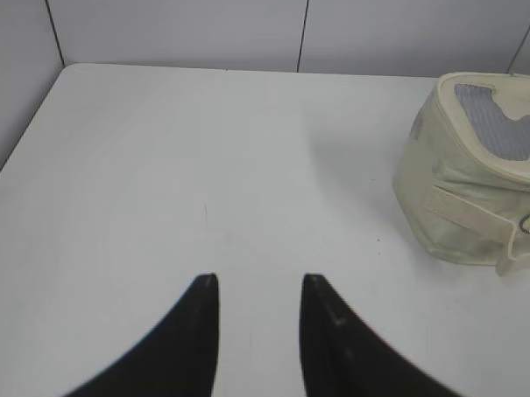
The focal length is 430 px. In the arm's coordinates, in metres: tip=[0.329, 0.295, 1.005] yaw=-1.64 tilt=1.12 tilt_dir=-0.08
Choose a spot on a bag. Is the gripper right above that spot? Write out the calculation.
Bag: at (460, 200)
Going straight down, the gripper lands: below the picture
Offset right in the picture ~ 0.191 m
Offset up in the picture ~ 0.205 m
Picture right, in the arm's axes = (cos(yaw), sin(yaw)) = (cos(-1.64), sin(-1.64)) = (-0.069, -0.998)
Picture up, in the arm's axes = (-sin(yaw), cos(yaw)) = (0.998, -0.069)
Move = offset right * picture right + offset up * picture up = 0.191 * (-0.069, -0.998) + 0.205 * (0.998, -0.069) = (0.191, -0.205) m
Target = tip + move = (0.329, 0.295) + (0.191, -0.205) = (0.520, 0.090) m
Distance to move = sqrt(0.191**2 + (-0.205)**2) = 0.280 m
Lined up (within 0.02 m)? 0.280 >= 0.02, so no
